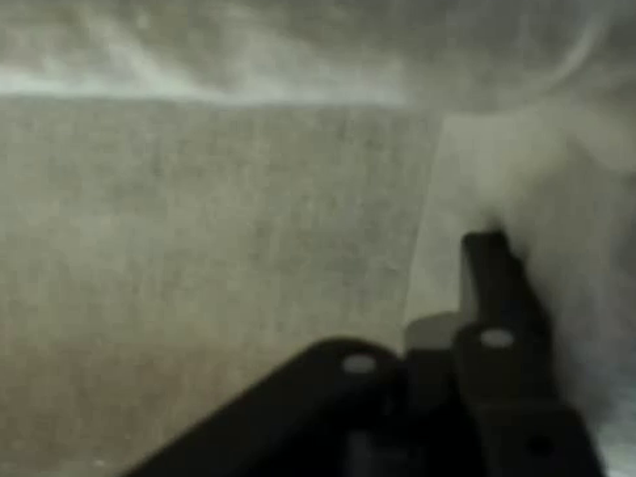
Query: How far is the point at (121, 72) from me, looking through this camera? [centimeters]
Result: Relative to the camera, the point at (121, 72) sits at a depth of 10.6 centimeters.
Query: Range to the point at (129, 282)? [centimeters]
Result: From where the picture was taken, the point at (129, 282) is about 21.0 centimeters away.
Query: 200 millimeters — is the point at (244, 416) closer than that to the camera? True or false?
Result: true
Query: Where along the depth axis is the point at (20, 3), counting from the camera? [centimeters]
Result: From the lens, the point at (20, 3) is about 10.3 centimeters away.
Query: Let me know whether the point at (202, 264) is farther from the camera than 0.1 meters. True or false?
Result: true
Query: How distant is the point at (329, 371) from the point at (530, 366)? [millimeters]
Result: The point at (329, 371) lies at a distance from the point at (530, 366) of about 25 millimeters.
